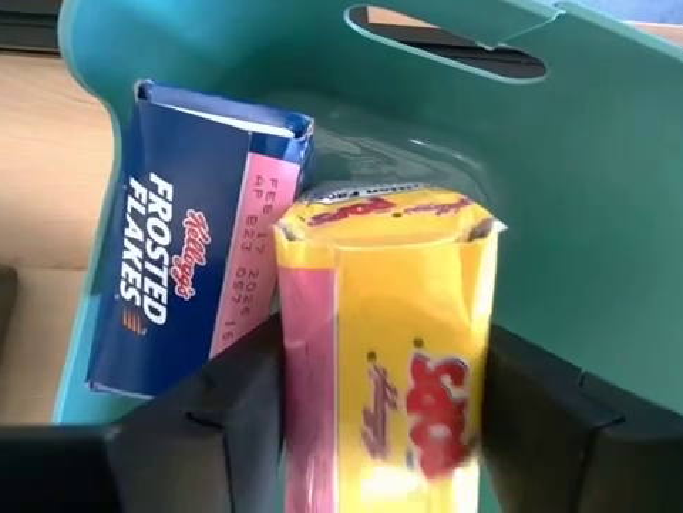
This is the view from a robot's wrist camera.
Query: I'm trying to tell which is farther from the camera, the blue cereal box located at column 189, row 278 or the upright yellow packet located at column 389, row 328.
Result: Probably the blue cereal box.
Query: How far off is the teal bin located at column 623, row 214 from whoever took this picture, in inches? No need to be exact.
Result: I'd estimate 6 in.
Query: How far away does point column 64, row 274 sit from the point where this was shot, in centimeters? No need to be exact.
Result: It's roughly 23 cm from the lens.
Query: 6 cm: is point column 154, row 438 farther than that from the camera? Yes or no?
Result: no
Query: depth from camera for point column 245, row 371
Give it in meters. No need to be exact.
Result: About 0.07 m from the camera.
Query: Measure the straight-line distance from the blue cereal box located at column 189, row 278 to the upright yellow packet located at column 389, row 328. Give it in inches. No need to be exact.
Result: 2 in or so.
